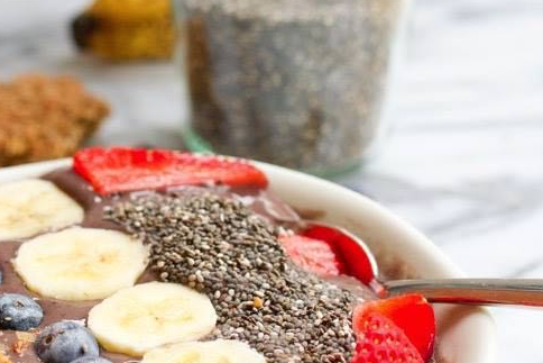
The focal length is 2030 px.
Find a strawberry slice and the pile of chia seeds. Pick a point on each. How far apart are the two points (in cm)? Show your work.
Strawberry slice: pixel (160, 170), depth ≈ 50.6 cm
Pile of chia seeds: pixel (246, 283), depth ≈ 46.0 cm
Offset in the image plane ≈ 3.3 cm
Depth offset = 50.6 − 46.0 = 4.6 cm
Straight-line distance = √(offset in the image plane² + depth offset²) = √(3.3² + 4.6²) = 5.7 cm
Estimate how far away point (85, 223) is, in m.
0.49
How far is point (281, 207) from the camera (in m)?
0.50
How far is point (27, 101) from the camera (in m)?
0.63
